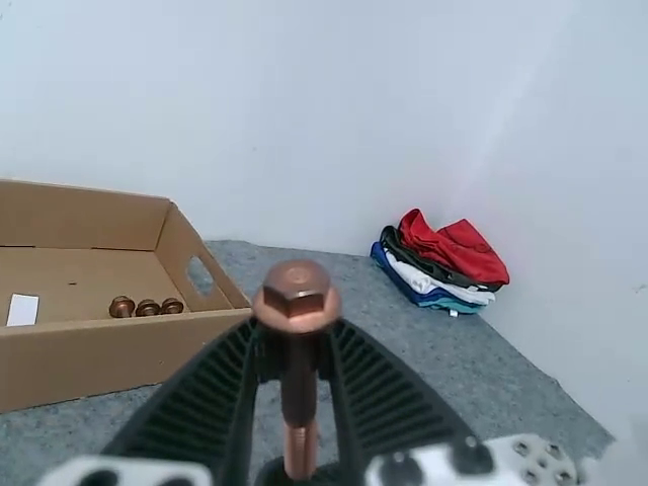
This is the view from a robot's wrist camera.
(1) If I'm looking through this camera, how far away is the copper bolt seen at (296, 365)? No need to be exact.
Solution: 119 mm
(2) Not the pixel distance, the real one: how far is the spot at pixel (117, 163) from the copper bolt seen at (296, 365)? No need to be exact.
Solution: 442 mm
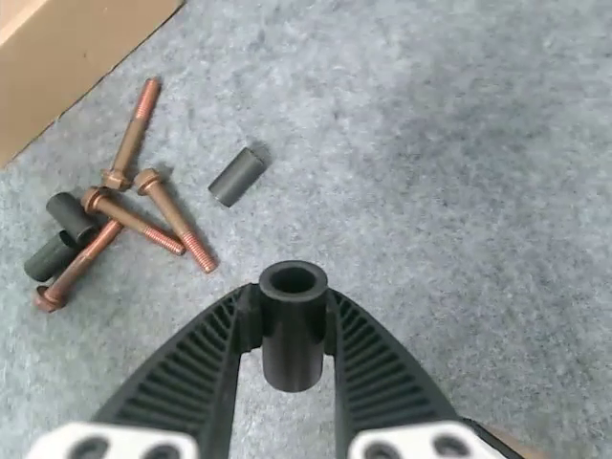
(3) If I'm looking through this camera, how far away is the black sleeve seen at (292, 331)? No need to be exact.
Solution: 118 mm
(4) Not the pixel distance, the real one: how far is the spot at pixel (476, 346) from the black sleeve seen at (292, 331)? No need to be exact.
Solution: 152 mm
